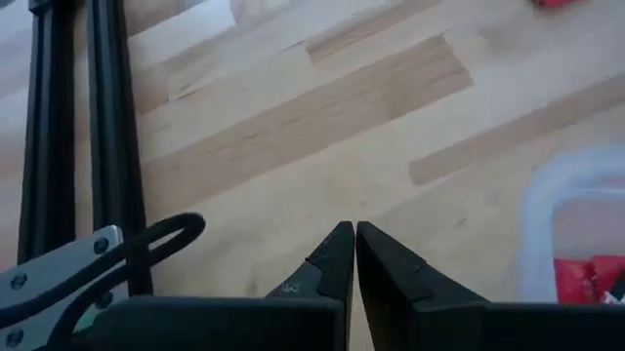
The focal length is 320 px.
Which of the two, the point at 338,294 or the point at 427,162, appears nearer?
the point at 338,294

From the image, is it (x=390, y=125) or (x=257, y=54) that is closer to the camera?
(x=390, y=125)

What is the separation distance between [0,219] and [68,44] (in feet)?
0.530

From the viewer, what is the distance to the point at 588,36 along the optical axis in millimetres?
178

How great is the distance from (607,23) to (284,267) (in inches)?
8.98

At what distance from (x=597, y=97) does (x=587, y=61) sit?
0.077 feet

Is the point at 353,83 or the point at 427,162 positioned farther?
the point at 353,83

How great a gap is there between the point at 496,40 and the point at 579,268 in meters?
0.135

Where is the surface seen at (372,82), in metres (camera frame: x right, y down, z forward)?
(0.037, -0.061, 0.202)

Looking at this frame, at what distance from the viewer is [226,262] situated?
0.184m

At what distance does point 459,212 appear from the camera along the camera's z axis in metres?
0.163

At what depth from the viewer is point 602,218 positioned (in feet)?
0.480

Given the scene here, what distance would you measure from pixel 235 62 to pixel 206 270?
0.151m

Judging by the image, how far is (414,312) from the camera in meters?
0.049

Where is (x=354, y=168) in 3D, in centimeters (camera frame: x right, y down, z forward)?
(2.3, -0.6, 18.5)

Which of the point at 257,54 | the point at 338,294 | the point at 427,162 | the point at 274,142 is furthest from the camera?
the point at 257,54

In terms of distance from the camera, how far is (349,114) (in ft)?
0.651

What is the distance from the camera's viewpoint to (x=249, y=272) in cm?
17.8

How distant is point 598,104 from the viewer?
16.4 centimetres

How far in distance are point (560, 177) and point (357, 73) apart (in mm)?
127

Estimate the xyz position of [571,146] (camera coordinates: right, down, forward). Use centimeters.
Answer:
(13.2, -1.6, 16.0)

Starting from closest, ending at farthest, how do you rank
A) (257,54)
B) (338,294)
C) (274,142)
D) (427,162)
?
(338,294) < (427,162) < (274,142) < (257,54)

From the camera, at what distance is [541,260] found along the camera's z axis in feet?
0.480
